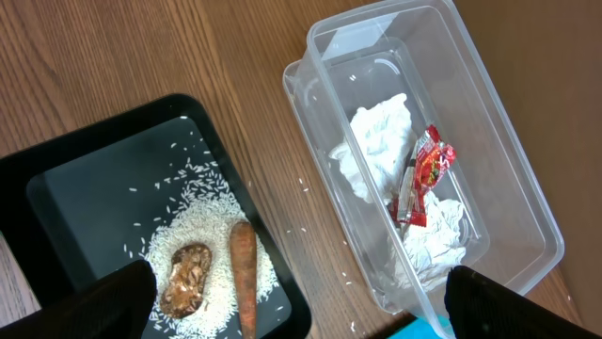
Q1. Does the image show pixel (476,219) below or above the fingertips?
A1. above

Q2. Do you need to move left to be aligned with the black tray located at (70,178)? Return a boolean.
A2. true

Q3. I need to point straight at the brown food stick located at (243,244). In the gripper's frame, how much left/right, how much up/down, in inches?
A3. 2.2 left, then 4.8 down

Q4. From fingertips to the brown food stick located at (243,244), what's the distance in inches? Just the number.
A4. 8.4

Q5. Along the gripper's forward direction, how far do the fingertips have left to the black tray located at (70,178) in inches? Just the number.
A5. 7.2

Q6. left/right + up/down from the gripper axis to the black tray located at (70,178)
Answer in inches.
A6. 8.6 left, then 2.4 down

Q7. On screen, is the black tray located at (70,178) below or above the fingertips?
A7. above

